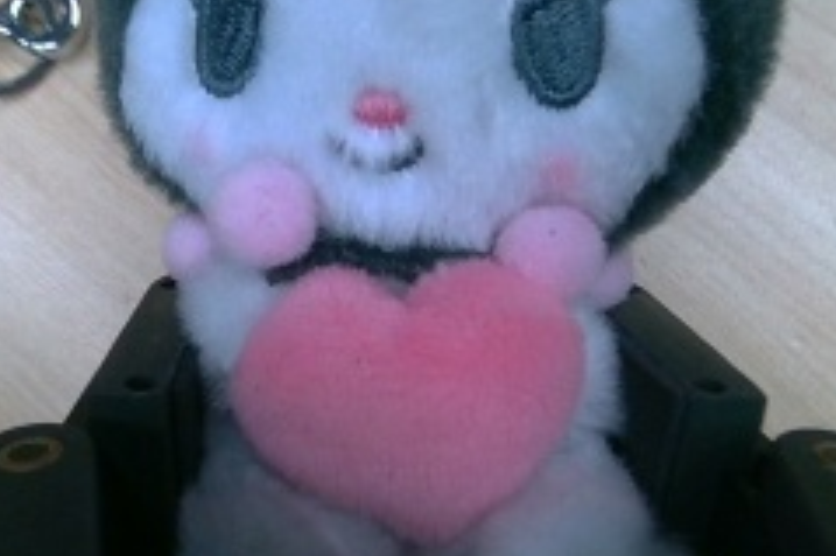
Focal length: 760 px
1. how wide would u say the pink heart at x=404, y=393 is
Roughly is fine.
About 3 centimeters.
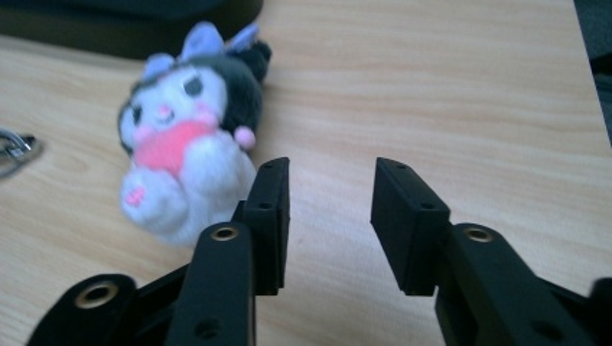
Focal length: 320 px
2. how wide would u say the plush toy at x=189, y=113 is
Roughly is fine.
About 7 centimeters.
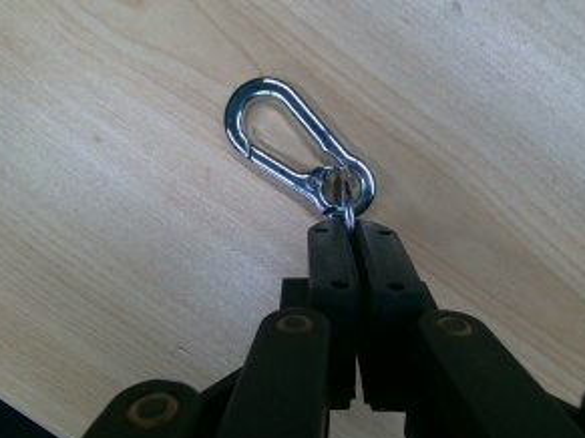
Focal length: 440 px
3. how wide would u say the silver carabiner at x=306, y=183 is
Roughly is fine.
About 2 centimeters.
